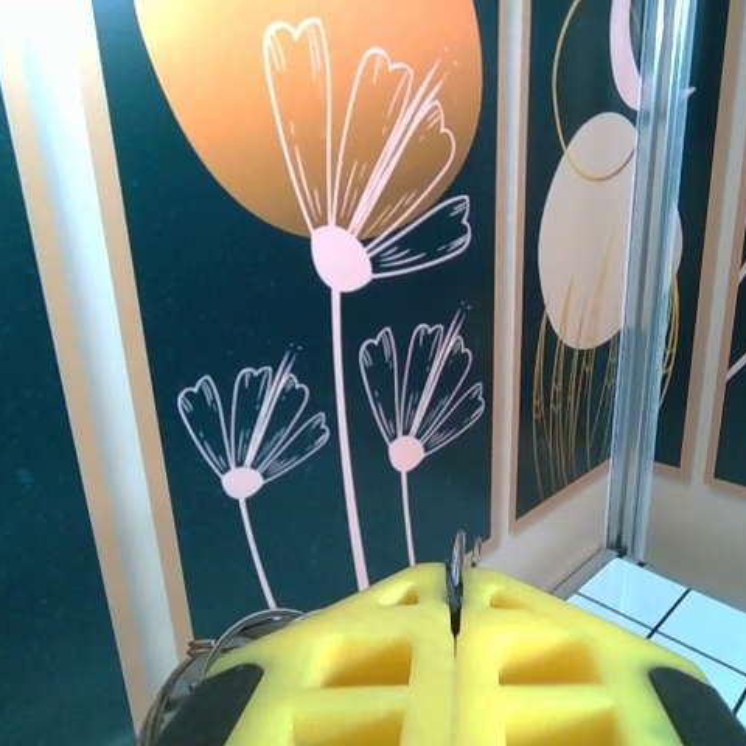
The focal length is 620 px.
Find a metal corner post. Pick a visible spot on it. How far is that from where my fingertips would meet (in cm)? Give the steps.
Where the fingertips would meet: pixel (450, 600), depth ≈ 9.4 cm
Metal corner post: pixel (667, 38), depth ≈ 64.9 cm
Ahead = object depth - fingertip depth = 64.9 - 9.4 = 55.5 cm
Right of the fingertips ≈ 24.0 cm
Down from the fingertips ≈ -39.5 cm
Straight-line distance = sqrt(ahead^2 + right^2 + down^2) = sqrt(55.5^2 + 24.0^2 + (-39.5)^2) = 72.2 cm
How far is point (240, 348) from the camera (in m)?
0.374
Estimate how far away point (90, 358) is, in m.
0.312
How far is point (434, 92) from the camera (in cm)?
45.0
